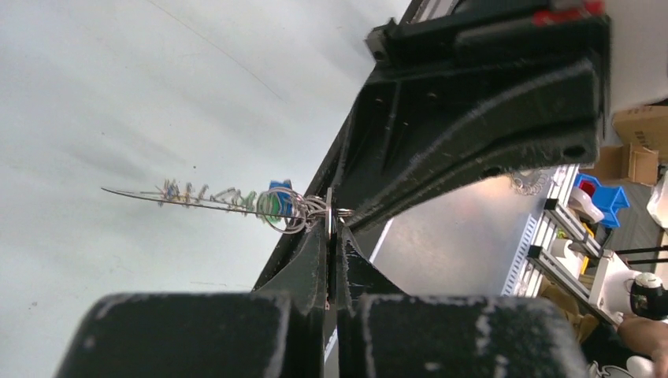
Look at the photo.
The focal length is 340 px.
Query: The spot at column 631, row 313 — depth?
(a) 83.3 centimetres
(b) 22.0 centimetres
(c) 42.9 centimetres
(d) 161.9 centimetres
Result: a
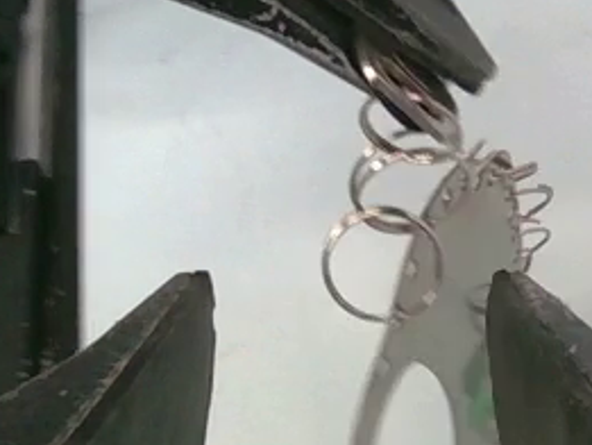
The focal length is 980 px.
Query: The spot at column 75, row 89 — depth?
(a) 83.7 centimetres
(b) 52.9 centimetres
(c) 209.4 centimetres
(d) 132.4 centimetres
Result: b
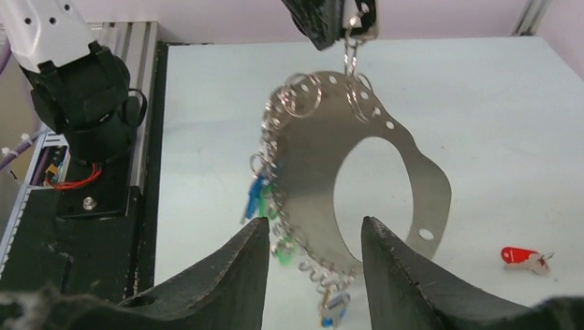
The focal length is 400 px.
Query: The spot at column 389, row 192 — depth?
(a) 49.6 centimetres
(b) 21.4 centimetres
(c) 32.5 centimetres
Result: a
